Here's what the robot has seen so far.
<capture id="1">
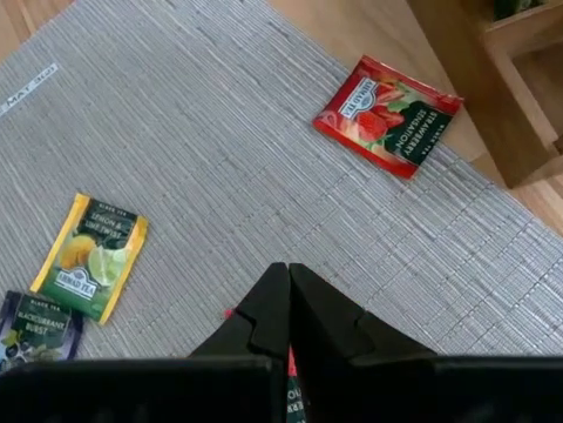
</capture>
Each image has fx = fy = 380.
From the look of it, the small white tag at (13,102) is 307 mm from the camera.
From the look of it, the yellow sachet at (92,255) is 253 mm from the camera.
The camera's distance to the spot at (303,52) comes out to 283 mm.
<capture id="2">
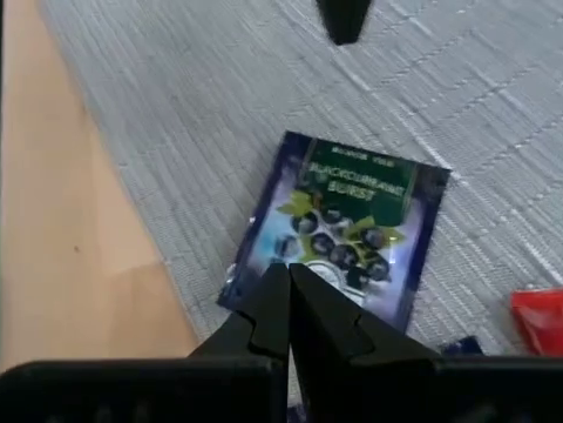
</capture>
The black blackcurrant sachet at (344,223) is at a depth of 145 mm.
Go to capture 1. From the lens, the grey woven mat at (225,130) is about 273 mm away.
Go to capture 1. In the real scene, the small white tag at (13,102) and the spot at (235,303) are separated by 261 mm, point to point.
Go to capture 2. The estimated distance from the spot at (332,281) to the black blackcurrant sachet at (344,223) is 22 mm.
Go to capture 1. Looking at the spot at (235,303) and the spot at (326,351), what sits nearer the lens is the spot at (326,351).
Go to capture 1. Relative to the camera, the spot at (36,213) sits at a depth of 273 mm.
